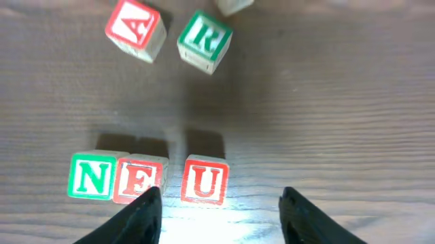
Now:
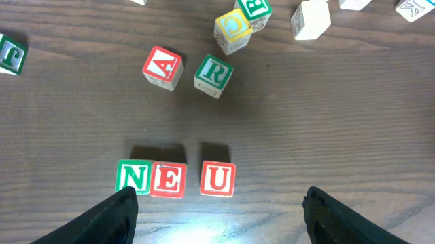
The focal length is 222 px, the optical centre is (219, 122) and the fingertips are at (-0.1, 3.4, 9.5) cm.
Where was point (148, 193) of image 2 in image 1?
[111, 199]
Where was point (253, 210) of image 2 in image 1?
[252, 219]
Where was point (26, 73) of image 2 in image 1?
out of view
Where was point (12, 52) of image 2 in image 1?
out of view
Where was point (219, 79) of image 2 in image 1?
[211, 46]
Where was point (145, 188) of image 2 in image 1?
[107, 192]
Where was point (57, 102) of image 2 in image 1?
[1, 73]
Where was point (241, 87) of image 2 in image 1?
[243, 60]
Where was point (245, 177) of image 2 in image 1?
[244, 178]
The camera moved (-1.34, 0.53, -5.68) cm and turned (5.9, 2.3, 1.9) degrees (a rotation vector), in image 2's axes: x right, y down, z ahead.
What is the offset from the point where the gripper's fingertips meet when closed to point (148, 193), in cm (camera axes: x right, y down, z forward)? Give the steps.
In image 1: (111, 199)
Lens distortion: small
Without the rotation = (111, 199) rotated by (-5.9, -2.3, -1.9) degrees = (98, 232)
Shift in x = 98 - 148 = -50 px
Pixels from centre = 98 - 219 = -121 px
Depth = (focal length * move right - pixels from centre * move ahead) / shift = (222 * (-1.34) - (-121) * (-5.68)) / (-50) = (-297.48 - 687.28) / (-50) = -984.76 / (-50) = 19.7 cm
Right of the camera = (x - centre x) * depth / focal length = (148 - 219) * 19.7 / 222 = -6.3 cm
Down from the camera = (y - centre y) * depth / focal length = (193 - 122) * 19.7 / 222 = 6.3 cm
From the fingertips = (right, down, depth) - fingertips = (-6.3, 6.3, 19.7) - (-0.1, 3.4, 9.5) = (-6.2, 2.9, 10.2) cm
Would closing now pinch that exact spot? no
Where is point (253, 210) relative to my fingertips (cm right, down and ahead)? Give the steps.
In image 1: (252, 219)
Lens distortion: small
Without the rotation = (252, 219) rotated by (-5.9, -2.3, -1.9) degrees = (248, 246)
Shift in y = 246 - 210 = 36 px
Pixels from centre = 246 - 122 = 124 px
Depth = (focal length * move down - pixels from centre * move ahead) / shift = (222 * 0.53 - 124 * (-5.68)) / 36 = (117.66 - (-704.32)) / 36 = 821.98 / 36 = 22.8 cm
Right of the camera = (x - centre x) * depth / focal length = (253 - 219) * 22.8 / 222 = 3.5 cm
Down from the camera = (y - centre y) * depth / focal length = (210 - 122) * 22.8 / 222 = 9.0 cm
From the fingertips = (right, down, depth) - fingertips = (3.5, 9.0, 22.8) - (-0.1, 3.4, 9.5) = (3.6, 5.6, 13.3) cm
Would closing now pinch that exact spot? no
